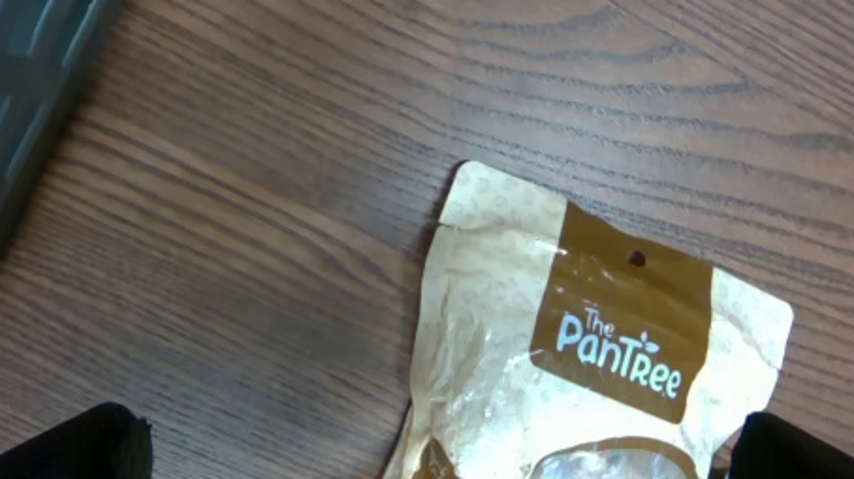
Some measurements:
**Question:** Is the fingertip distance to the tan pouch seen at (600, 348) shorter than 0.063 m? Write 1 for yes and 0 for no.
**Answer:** 0

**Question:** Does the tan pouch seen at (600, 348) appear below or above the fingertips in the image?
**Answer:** above

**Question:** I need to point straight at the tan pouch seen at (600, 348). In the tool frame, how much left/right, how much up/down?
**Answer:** right: 0.060 m / down: 0.062 m

